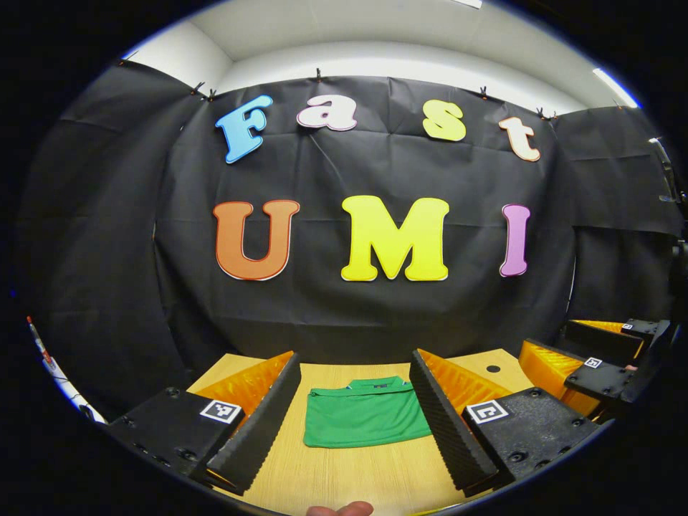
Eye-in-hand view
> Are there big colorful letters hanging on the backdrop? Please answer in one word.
Yes
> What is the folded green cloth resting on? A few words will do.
A light wooden tabletop
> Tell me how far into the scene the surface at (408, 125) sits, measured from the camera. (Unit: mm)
About 675 mm
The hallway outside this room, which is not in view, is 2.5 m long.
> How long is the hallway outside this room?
The hallway outside this room is 2.5 m long.
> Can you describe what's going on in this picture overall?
A fisheye view looks past black and orange gripper jaws toward a folded green garment on a light wooden table. Behind it hangs a black cloth backdrop with colorful letters spelling "Fast UMI". Another set of similar black and orange jaws is visible on the right, and fingertips peek in at the bottom.
